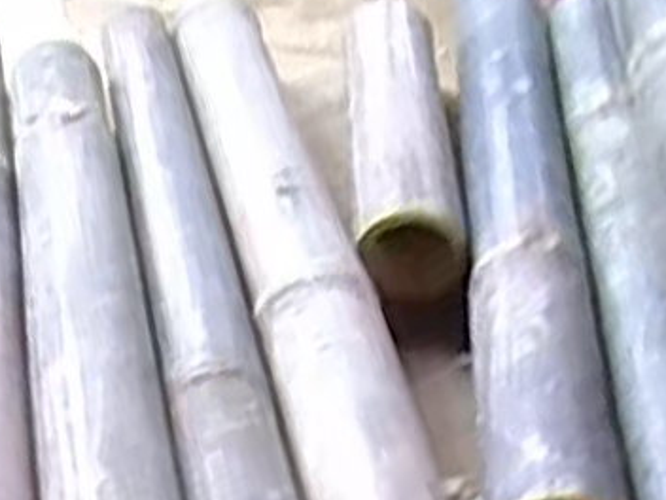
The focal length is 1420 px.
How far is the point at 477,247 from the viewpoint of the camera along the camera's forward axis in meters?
0.882

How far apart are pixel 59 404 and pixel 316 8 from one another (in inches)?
23.05

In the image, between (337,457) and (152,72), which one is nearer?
(337,457)

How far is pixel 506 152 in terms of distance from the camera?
3.113 feet

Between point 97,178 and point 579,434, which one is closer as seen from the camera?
point 579,434

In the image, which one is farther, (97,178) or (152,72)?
(152,72)

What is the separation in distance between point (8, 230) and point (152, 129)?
0.132m

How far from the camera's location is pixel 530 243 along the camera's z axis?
86.5cm

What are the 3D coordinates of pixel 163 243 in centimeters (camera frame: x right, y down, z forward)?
(-10.4, -0.4, 87.4)

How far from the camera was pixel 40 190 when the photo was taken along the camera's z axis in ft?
3.003

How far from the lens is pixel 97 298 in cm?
81.5

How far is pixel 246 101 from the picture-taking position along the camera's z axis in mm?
988

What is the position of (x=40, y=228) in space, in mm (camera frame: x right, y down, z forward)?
(-184, -14, 886)

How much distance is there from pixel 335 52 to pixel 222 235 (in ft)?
1.016

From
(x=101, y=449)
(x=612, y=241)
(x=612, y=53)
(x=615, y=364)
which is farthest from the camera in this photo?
(x=612, y=53)

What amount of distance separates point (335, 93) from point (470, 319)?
12.99 inches

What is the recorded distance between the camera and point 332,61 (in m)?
1.152

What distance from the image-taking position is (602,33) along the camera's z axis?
42.08 inches

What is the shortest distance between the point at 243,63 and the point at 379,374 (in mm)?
325

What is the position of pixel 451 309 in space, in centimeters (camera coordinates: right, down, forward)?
(7.1, 3.6, 88.0)

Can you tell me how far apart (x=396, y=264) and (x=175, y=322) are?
15.2 centimetres

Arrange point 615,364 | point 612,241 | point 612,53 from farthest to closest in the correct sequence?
point 612,53, point 612,241, point 615,364

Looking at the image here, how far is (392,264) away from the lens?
0.890 meters
